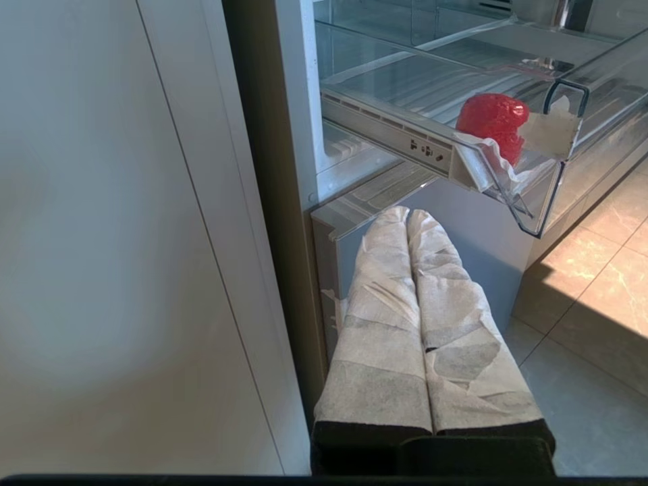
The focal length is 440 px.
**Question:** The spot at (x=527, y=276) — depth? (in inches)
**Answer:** Roughly 57.6 inches.

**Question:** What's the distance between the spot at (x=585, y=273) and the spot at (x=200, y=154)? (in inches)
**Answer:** About 58.4 inches apart.

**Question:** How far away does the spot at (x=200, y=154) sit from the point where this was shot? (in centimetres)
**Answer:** 40.2 centimetres.

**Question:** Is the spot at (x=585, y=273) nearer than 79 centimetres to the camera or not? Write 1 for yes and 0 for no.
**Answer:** 0

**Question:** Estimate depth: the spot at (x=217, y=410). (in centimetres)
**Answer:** Roughly 58.8 centimetres from the viewpoint.

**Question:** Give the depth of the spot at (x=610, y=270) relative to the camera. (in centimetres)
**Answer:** Somewhere near 145.8 centimetres.

